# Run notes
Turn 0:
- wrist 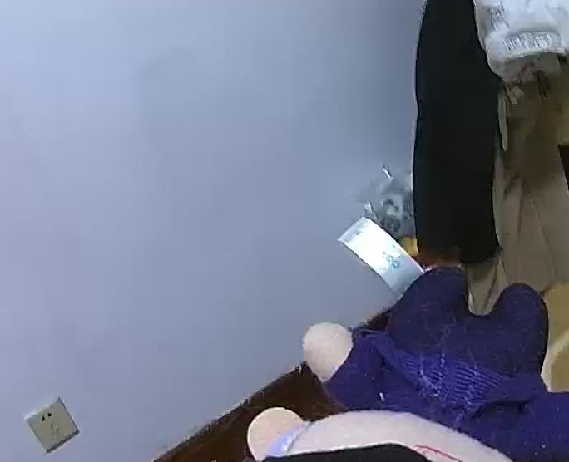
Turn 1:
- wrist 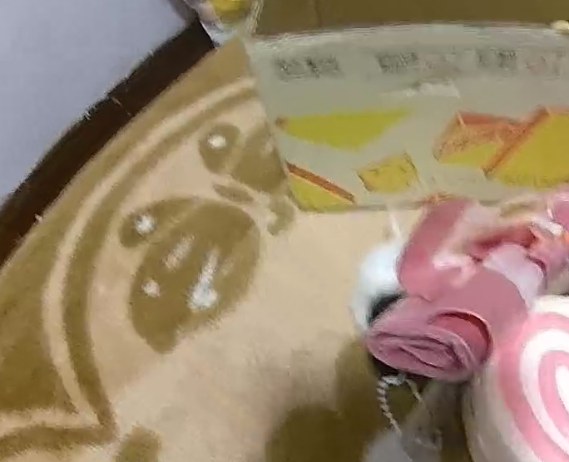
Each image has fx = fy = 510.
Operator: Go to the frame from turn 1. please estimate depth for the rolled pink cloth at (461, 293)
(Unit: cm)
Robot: About 14.7 centimetres
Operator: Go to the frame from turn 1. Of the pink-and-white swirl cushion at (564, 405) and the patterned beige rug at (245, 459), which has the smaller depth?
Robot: The pink-and-white swirl cushion
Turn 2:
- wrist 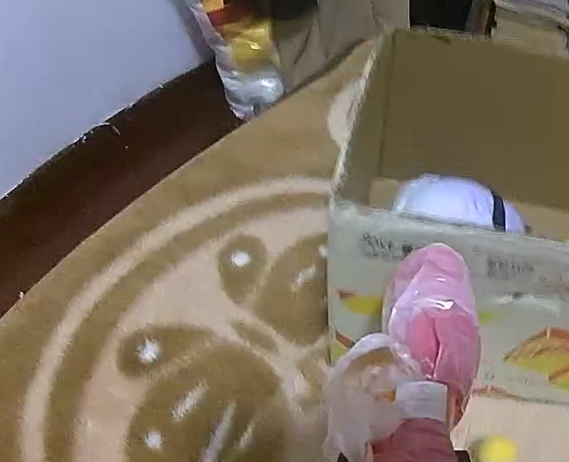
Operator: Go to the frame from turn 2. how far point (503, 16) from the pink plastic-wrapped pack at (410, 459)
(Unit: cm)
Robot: About 110.7 centimetres
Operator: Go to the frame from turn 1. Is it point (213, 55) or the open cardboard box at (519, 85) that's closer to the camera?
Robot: The open cardboard box at (519, 85)
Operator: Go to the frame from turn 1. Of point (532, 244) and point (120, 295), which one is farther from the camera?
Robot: Point (120, 295)
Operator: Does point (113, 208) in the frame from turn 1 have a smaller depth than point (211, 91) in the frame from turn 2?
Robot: Yes
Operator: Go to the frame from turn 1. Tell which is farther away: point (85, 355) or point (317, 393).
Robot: Point (85, 355)
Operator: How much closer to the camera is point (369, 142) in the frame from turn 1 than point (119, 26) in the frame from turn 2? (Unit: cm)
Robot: 78.2 centimetres
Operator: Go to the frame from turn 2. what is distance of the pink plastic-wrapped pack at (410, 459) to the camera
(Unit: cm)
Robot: About 9.1 centimetres
